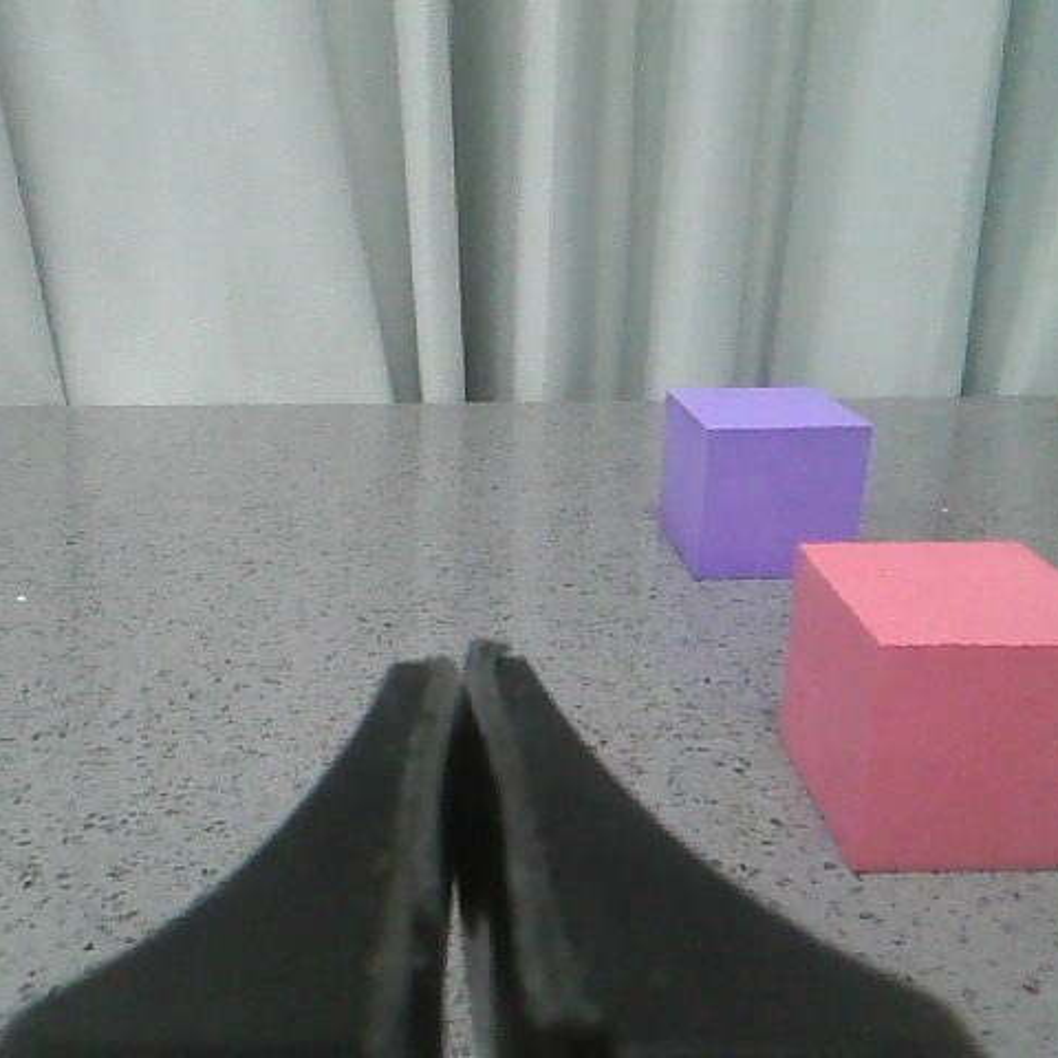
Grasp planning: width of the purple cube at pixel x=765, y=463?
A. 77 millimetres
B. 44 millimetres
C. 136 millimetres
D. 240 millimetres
A. 77 millimetres
